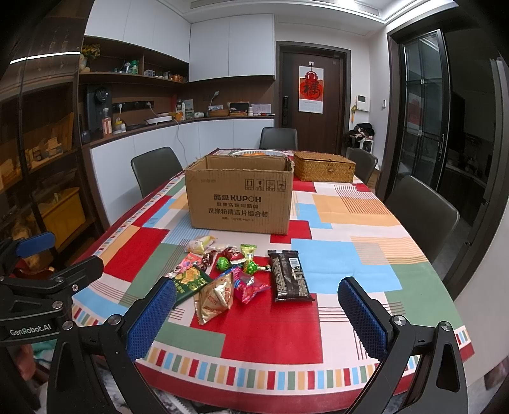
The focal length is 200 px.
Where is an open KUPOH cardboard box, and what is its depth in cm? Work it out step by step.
Location: (240, 197)
Edge pixels: (185, 189), (291, 195)
Size in pixels = √((291 - 185)² + (195 - 189)²) = 106 px
Real size ≈ 23.2 cm
Depth = focal length × real size / size in pixels = 200 × 23.2 / 106 = 43.8 cm
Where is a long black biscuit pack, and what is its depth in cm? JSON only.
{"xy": [290, 275], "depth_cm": 31.9}
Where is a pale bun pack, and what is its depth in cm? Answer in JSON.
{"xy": [198, 245], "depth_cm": 37.9}
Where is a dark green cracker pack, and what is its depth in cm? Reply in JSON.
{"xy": [188, 281], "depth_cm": 30.7}
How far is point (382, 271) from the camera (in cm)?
33.8
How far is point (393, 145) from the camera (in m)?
1.617
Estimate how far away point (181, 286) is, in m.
0.297
